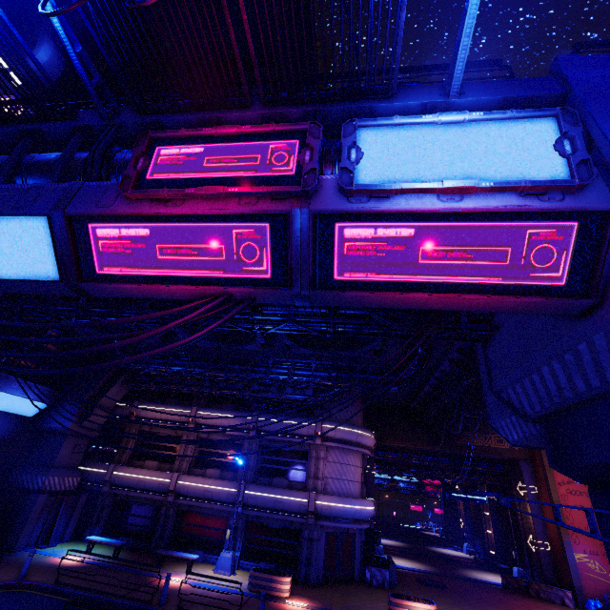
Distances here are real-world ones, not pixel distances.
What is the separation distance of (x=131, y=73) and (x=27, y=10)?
15.9m

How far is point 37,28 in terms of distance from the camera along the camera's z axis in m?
27.8

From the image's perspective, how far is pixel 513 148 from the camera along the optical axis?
4945 mm

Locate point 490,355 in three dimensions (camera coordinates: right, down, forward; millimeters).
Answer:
(5399, 1457, 8883)

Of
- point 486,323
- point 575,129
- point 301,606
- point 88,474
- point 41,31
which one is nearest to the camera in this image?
point 575,129

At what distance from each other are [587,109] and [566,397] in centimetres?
563

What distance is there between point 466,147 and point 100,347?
7.43 m

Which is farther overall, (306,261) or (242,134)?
(242,134)

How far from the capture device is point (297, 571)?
62.0 ft

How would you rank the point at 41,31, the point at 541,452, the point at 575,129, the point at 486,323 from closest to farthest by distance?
the point at 575,129 → the point at 486,323 → the point at 541,452 → the point at 41,31

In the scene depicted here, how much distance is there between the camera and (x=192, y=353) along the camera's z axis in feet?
60.5

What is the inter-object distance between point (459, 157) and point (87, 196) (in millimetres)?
7174

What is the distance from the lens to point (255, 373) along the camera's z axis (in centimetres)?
1656

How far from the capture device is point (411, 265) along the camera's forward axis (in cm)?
535

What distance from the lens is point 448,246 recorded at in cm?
517

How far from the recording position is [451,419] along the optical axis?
21.8 m

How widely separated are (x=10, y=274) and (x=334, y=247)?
7.26 meters

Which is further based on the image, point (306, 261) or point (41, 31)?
point (41, 31)

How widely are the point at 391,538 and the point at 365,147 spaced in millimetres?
51271

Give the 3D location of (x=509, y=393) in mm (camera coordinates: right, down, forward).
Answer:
(5441, 2346, 8117)

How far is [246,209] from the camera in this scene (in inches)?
218

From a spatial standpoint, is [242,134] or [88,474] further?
[88,474]

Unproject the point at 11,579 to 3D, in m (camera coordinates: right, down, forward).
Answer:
(-13.15, 12.29, 13.68)
